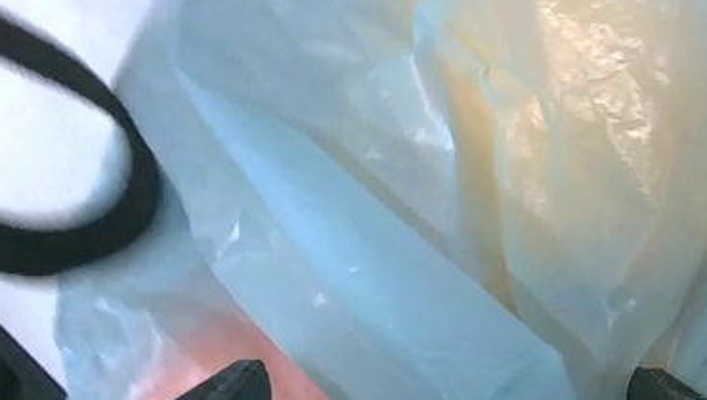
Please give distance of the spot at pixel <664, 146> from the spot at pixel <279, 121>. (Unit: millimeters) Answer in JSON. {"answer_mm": 102}
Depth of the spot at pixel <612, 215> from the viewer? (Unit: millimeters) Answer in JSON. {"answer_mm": 199}
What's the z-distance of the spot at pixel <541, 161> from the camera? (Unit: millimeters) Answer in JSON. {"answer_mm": 203}
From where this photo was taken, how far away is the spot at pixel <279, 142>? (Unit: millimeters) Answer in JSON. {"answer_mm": 229}
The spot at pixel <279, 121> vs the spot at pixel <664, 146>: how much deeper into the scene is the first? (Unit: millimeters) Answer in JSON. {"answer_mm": 36}
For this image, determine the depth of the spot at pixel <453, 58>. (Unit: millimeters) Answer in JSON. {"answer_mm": 211}
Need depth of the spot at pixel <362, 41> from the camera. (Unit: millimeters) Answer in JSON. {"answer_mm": 226}
